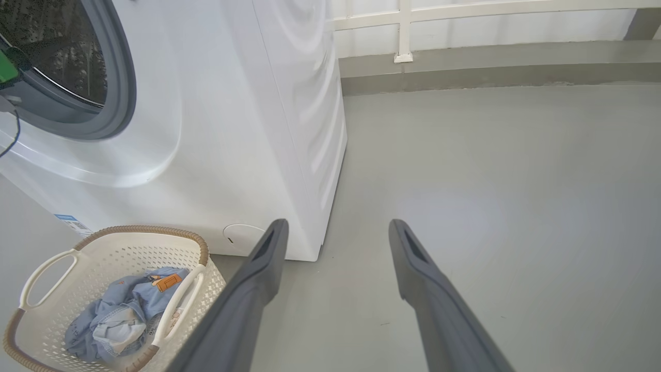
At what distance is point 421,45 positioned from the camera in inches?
41.91

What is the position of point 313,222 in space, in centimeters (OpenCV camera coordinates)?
(-2.6, 6.6, 42.5)

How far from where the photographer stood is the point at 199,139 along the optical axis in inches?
11.54

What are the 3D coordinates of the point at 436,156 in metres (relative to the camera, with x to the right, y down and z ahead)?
(0.275, -0.069, 0.659)

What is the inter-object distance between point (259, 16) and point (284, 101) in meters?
0.09

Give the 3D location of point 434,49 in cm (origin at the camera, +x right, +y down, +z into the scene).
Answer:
(43.8, -55.7, 106.3)

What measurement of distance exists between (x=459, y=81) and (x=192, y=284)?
3.249 feet

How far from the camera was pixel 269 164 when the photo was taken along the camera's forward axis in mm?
300

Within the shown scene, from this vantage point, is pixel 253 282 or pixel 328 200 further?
pixel 328 200

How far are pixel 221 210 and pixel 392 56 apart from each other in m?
0.93

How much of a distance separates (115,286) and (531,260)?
2.336 ft

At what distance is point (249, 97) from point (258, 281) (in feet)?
0.69

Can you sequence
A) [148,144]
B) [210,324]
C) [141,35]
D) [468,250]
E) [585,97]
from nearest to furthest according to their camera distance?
1. [210,324]
2. [141,35]
3. [148,144]
4. [468,250]
5. [585,97]

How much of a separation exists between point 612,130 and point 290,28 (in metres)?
0.83

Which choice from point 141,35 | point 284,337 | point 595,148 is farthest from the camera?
point 595,148

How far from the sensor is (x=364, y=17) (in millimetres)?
884

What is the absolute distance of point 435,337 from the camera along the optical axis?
0.212 feet

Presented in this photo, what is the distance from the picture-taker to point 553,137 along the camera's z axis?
63.8 cm

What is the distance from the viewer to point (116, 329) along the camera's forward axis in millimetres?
383

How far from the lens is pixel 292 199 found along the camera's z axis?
1.127 feet

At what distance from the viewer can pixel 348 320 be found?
396 mm

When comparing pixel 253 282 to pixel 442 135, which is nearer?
pixel 253 282

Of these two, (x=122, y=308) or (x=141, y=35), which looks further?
(x=122, y=308)
